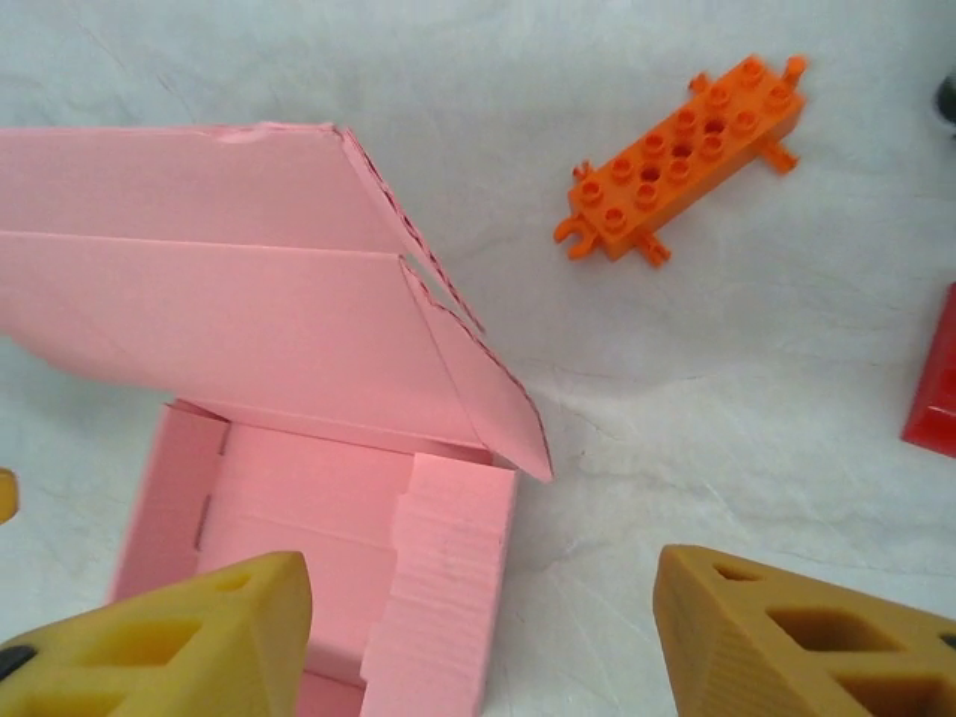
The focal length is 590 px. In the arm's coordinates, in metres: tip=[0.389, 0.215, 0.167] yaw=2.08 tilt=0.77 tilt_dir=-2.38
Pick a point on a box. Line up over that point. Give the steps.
Box: pixel (448, 583)
Going straight down, the gripper lands at: (570, 548)
Error right in the image ≈ -0.038 m
Error up in the image ≈ -0.009 m
Image right, in the arm's axes = (cos(yaw), sin(yaw)) = (cos(2.08), sin(2.08)) = (-0.487, 0.873)
Image up, in the arm's axes = (-sin(yaw), cos(yaw)) = (-0.873, -0.487)
Move = error right · image right + error up · image up = -0.038 · (-0.487, 0.873) + (-0.009) · (-0.873, -0.487) = (0.026, -0.029) m
New position = tip + move = (0.389, 0.215) + (0.026, -0.029) = (0.415, 0.186) m
Length of the move = √(0.026² + (-0.029)²) = 0.039 m
Lined up before moving (within 0.02 m)? 0.039 ≥ 0.02, so no
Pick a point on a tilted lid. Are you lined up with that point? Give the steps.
Tilted lid: pixel (224, 299)
Going straight down, the gripper lands at: (570, 548)
Error right in the image ≈ -0.081 m
Error up in the image ≈ 0.072 m
Image right, in the arm's axes = (cos(yaw), sin(yaw)) = (cos(2.08), sin(2.08)) = (-0.487, 0.873)
Image up, in the arm's axes = (-sin(yaw), cos(yaw)) = (-0.873, -0.487)
Move = error right · image right + error up · image up = -0.081 · (-0.487, 0.873) + 0.072 · (-0.873, -0.487) = (-0.023, -0.106) m
New position = tip + move = (0.389, 0.215) + (-0.023, -0.106) = (0.366, 0.109) m
Length of the move = √((-0.023)² + (-0.106)²) = 0.108 m
Lined up (within 0.02 m)? 0.108 ≥ 0.02, so no
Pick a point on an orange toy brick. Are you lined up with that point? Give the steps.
Orange toy brick: pixel (680, 156)
Going straight down, the gripper lands at: (570, 548)
Error right in the image ≈ 0.058 m
Error up in the image ≈ 0.159 m
Image right, in the arm's axes = (cos(yaw), sin(yaw)) = (cos(2.08), sin(2.08)) = (-0.487, 0.873)
Image up, in the arm's axes = (-sin(yaw), cos(yaw)) = (-0.873, -0.487)
Move = error right · image right + error up · image up = 0.058 · (-0.487, 0.873) + 0.159 · (-0.873, -0.487) = (-0.167, -0.027) m
New position = tip + move = (0.389, 0.215) + (-0.167, -0.027) = (0.222, 0.188) m
Length of the move = √((-0.167)² + (-0.027)²) = 0.169 m
Lined up (within 0.02 m)? 0.169 ≥ 0.02, so no
